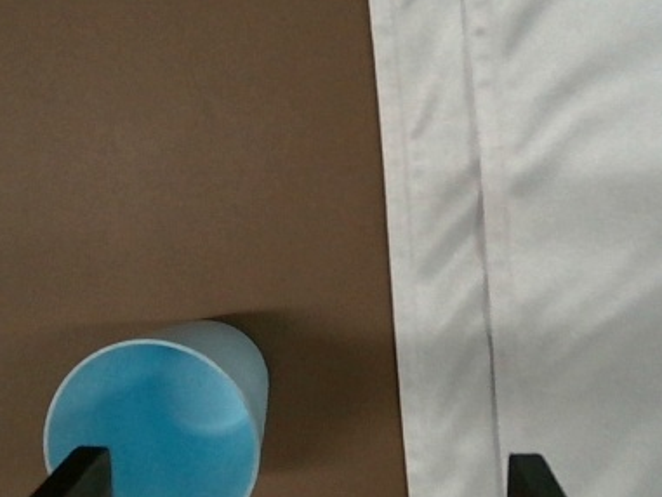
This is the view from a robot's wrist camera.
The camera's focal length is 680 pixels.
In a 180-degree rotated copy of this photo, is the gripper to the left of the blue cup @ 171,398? yes
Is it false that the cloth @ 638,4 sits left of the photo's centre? yes
